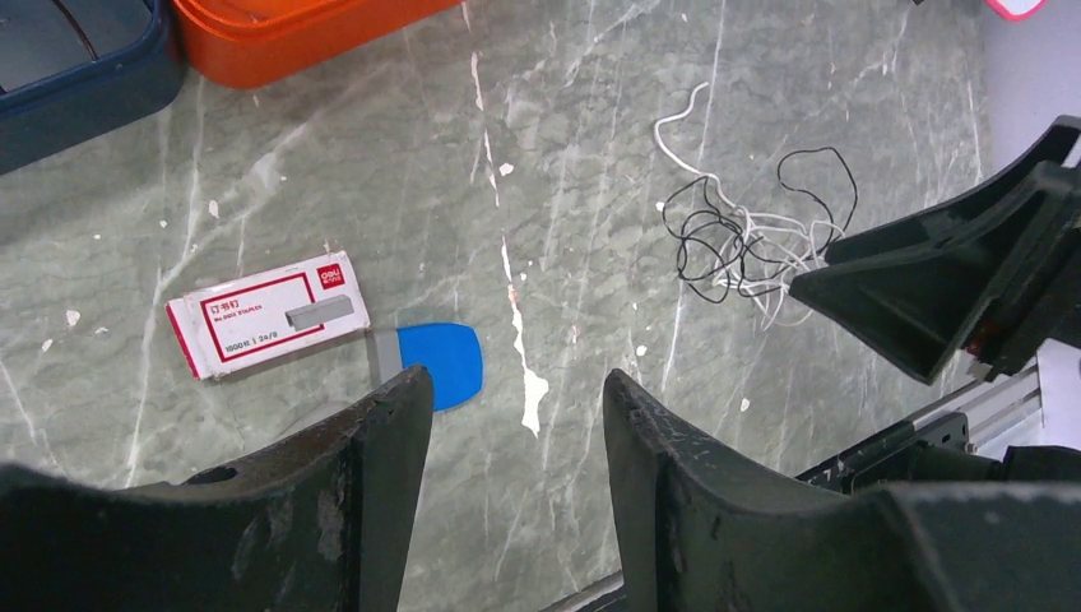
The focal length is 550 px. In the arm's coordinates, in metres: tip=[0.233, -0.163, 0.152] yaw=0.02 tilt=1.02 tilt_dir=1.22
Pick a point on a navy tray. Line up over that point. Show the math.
Navy tray: pixel (117, 88)
Where the gripper would land: (392, 352)
Error right in the picture ≈ -0.102 m
Error up in the picture ≈ 0.093 m
Picture right, in the arm's axes = (cos(yaw), sin(yaw)) = (cos(0.02), sin(0.02)) = (1.000, 0.020)
Picture up, in the arm's axes = (-sin(yaw), cos(yaw)) = (-0.020, 1.000)
Move = error right · picture right + error up · picture up = -0.102 · (1.000, 0.020) + 0.093 · (-0.020, 1.000) = (-0.104, 0.091) m
Target = tip + move = (0.233, -0.163) + (-0.104, 0.091) = (0.129, -0.072) m
Distance to move = √((-0.104)² + 0.091²) = 0.138 m
Lined up before moving (within 0.02 m)? 0.138 ≥ 0.02, so no
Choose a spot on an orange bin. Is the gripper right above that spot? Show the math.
Orange bin: pixel (253, 38)
Where the gripper would land: (392, 352)
Error right in the picture ≈ -0.062 m
Error up in the picture ≈ 0.117 m
Picture right, in the arm's axes = (cos(yaw), sin(yaw)) = (cos(0.02), sin(0.02)) = (1.000, 0.020)
Picture up, in the arm's axes = (-sin(yaw), cos(yaw)) = (-0.020, 1.000)
Move = error right · picture right + error up · picture up = -0.062 · (1.000, 0.020) + 0.117 · (-0.020, 1.000) = (-0.064, 0.116) m
Target = tip + move = (0.233, -0.163) + (-0.064, 0.116) = (0.169, -0.047) m
Distance to move = √((-0.064)² + 0.116²) = 0.132 m
Lined up (within 0.02 m)? 0.132 ≥ 0.02, so no
